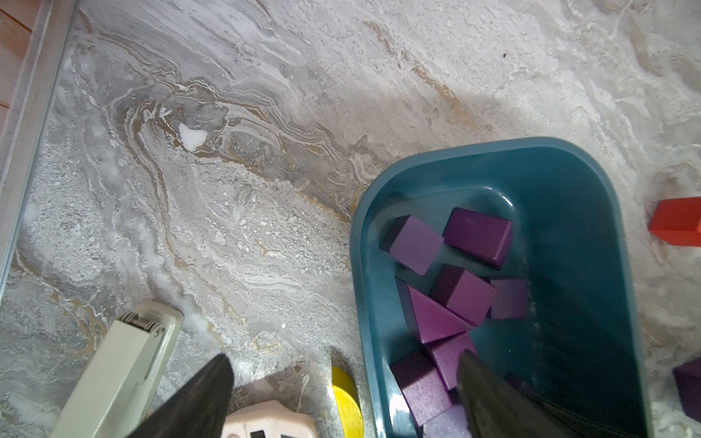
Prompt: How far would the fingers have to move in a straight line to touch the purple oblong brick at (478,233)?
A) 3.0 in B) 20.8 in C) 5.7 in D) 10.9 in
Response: C) 5.7 in

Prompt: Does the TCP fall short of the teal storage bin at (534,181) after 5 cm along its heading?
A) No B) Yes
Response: B) Yes

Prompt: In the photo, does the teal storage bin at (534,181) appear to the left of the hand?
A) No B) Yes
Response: A) No

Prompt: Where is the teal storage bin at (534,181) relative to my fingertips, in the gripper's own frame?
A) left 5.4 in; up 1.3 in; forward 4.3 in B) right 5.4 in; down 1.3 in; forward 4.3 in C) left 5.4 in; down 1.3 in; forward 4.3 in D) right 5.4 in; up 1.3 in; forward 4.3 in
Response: D) right 5.4 in; up 1.3 in; forward 4.3 in

